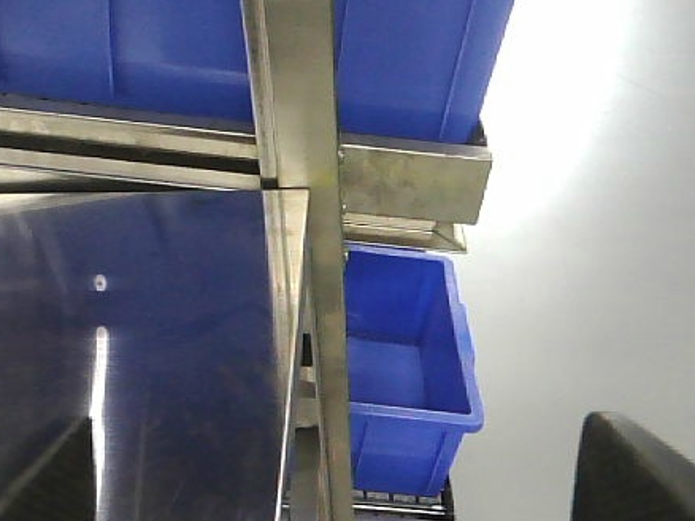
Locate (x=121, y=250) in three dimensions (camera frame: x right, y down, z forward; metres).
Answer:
(-0.169, -0.008, 0.583)

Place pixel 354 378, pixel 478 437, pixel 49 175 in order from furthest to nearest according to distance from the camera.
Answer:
pixel 478 437 → pixel 354 378 → pixel 49 175

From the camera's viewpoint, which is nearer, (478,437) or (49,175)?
(49,175)

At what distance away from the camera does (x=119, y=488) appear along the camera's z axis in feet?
1.323

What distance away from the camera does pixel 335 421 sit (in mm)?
813

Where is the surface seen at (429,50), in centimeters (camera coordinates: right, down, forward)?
(7.0, -18.2, 68.6)

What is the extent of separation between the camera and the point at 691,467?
98 millimetres

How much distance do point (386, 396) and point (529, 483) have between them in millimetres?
381

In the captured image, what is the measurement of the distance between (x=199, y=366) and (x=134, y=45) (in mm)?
332

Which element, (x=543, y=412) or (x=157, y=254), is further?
(x=543, y=412)

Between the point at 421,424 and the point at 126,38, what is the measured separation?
1.890 ft

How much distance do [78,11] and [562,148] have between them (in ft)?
6.683

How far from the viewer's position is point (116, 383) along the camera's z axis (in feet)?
1.532

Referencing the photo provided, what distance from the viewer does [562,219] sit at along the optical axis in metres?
2.163

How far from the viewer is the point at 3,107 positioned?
66.1 centimetres

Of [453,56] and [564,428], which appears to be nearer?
[453,56]

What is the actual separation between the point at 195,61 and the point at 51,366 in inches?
12.56

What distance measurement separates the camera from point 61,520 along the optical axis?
10.4 cm

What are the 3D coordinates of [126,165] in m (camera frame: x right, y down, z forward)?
(-0.189, -0.081, 0.669)

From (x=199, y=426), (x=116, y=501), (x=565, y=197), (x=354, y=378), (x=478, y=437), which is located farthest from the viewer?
(x=565, y=197)

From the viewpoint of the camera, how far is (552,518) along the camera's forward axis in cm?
138.3

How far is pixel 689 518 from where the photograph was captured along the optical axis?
0.291ft

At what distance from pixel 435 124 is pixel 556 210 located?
5.086 feet
